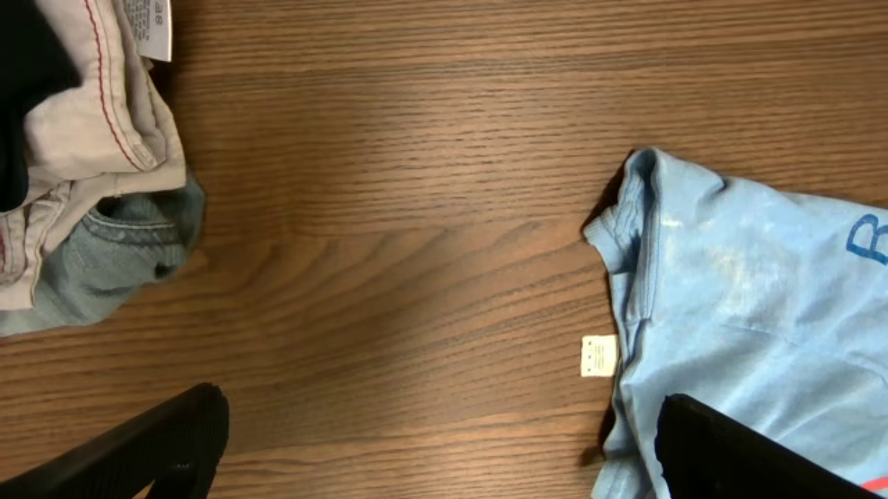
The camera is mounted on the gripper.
The blue fabric near column 747, row 269 closer than 7 inches to the fingertips? Reply YES or NO.
=> NO.
The black garment near column 38, row 71 closer than 10 inches to the fingertips? Reply YES or NO.
=> YES.
